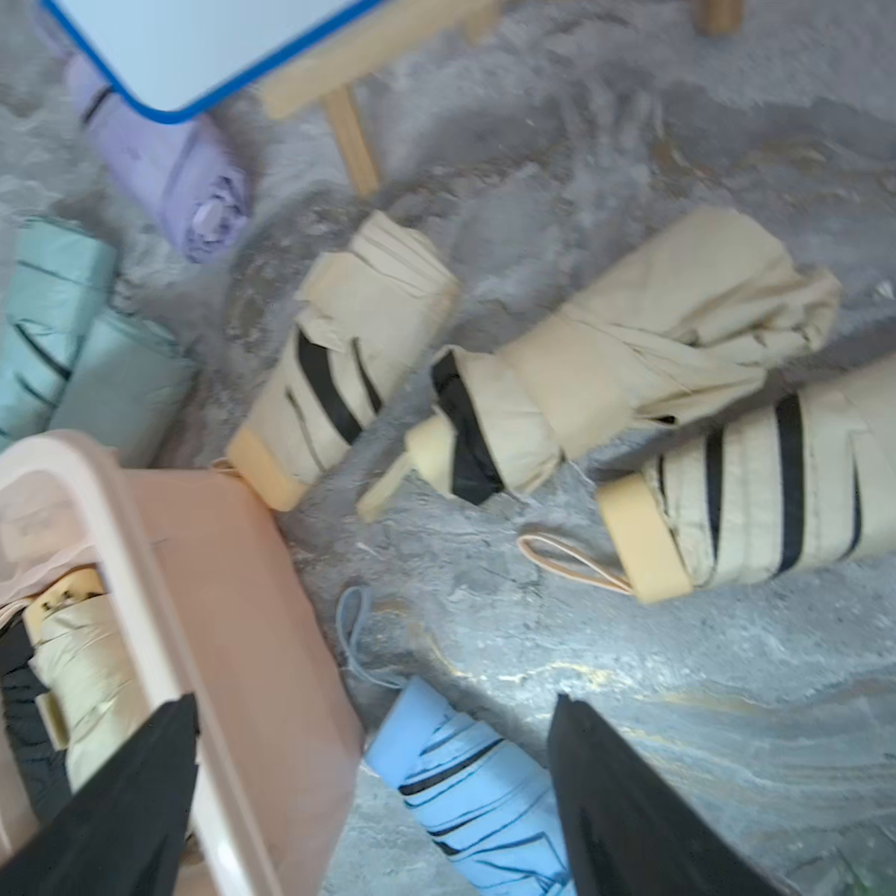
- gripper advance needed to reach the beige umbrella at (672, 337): 12.9 centimeters
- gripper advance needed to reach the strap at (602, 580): 12.8 centimeters
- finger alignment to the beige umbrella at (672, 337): 11.3 centimeters to the right; 3.5 centimeters up
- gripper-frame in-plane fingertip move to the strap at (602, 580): 10.8 centimeters to the right; 7.7 centimeters down
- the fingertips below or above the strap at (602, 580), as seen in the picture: below
